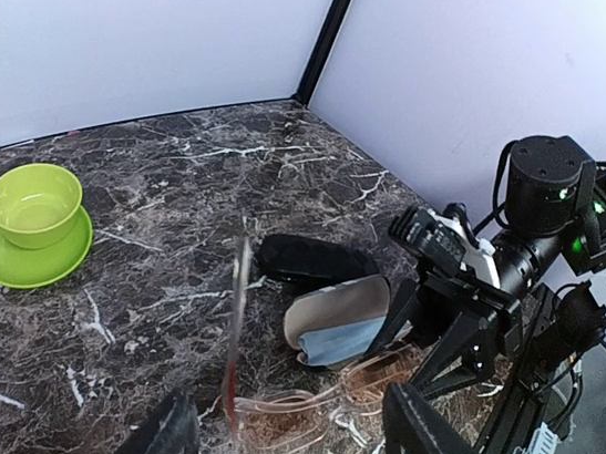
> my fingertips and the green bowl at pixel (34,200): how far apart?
0.434 m
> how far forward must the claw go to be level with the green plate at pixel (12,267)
0.214 m
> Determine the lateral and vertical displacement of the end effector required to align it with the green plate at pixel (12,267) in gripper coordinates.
left 0.296 m, then down 0.113 m
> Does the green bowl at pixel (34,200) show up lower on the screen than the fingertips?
no
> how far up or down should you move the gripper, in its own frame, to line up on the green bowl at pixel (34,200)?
down 0.072 m
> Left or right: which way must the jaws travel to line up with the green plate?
left
